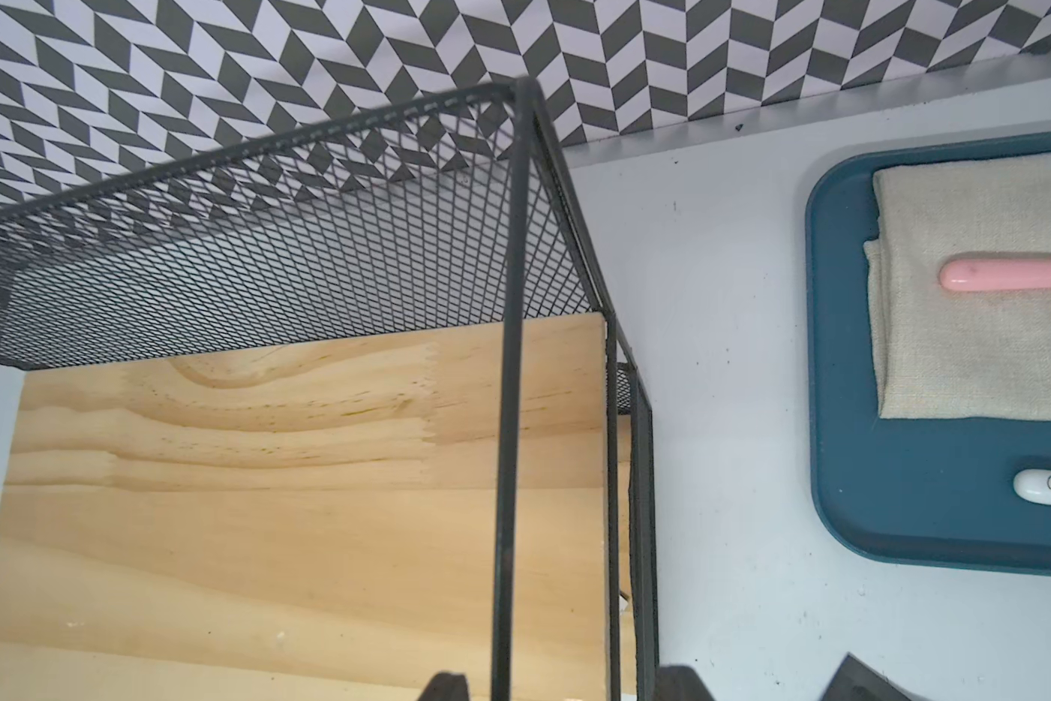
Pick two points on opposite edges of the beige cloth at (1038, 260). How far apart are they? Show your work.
Physical size ≈ 15.0 cm
Edges: (1038, 155), (1038, 419)
Size in the image = 419 - 155 = 264 px
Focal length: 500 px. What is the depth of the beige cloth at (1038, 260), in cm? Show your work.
Distance = focal length · physical size / size in the image = 500 · 15.0 / 264 = 28.4 cm
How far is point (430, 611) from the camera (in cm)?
18.0
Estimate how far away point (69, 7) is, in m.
0.289
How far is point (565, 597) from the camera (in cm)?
16.8
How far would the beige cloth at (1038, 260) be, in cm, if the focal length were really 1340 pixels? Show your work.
Distance = focal length · physical size / size in the image = 1340 · 15.0 / 264 = 76.1 cm
